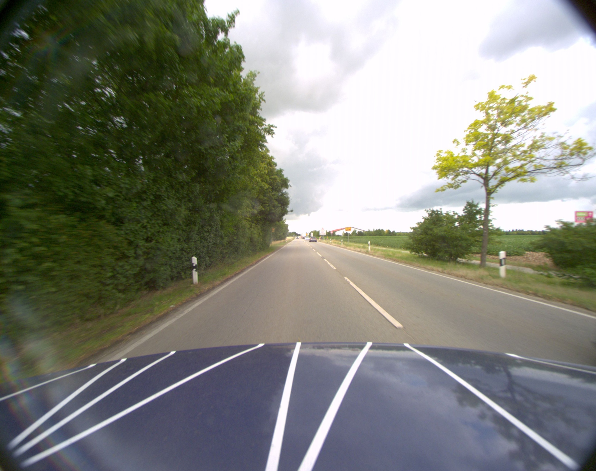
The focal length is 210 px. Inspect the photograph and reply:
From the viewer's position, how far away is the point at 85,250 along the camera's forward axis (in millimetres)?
4012

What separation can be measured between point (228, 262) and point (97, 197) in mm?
7883

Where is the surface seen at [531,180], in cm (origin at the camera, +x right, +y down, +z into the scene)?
(839, -207, 757)

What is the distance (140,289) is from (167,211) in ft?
7.05

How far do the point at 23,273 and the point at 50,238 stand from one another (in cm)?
60

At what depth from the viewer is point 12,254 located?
2.95 m

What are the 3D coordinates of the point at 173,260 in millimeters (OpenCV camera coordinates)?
(-4045, 745, 6759)

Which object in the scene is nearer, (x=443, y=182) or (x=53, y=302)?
(x=53, y=302)

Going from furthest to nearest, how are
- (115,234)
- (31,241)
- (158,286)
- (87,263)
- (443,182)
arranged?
(443,182) > (158,286) > (115,234) > (87,263) > (31,241)

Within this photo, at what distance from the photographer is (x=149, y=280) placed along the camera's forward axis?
225 inches

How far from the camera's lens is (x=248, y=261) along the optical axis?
546 inches

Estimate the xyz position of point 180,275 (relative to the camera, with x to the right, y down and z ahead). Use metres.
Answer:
(-4.41, 1.40, 7.75)

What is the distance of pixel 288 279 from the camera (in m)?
8.02

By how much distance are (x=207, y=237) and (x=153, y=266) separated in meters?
2.94

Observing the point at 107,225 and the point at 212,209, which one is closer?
the point at 107,225

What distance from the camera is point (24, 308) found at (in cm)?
310

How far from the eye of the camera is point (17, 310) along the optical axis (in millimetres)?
3078

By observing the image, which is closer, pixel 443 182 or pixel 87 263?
pixel 87 263

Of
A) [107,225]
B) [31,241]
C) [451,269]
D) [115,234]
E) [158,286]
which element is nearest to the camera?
[31,241]

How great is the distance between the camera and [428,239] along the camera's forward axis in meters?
12.2

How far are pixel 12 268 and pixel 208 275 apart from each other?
649 centimetres

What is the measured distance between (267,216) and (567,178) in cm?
1715

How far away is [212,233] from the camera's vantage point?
869 centimetres
